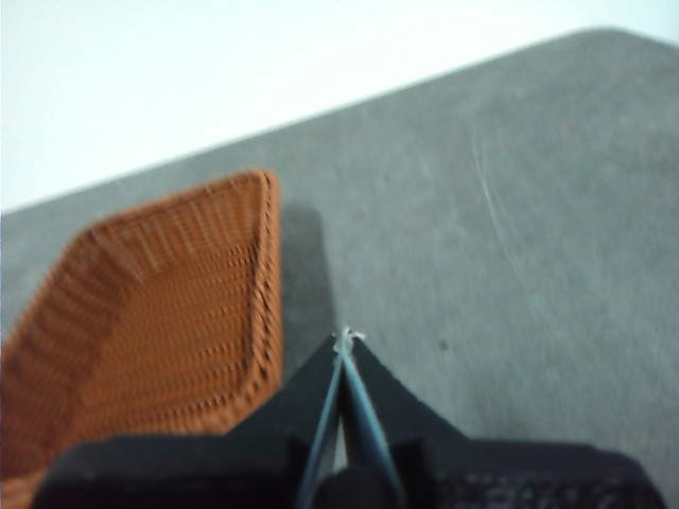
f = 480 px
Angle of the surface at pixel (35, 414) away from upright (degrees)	10
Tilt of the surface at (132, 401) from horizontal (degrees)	3
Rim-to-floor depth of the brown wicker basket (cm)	5.8
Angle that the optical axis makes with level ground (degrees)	34
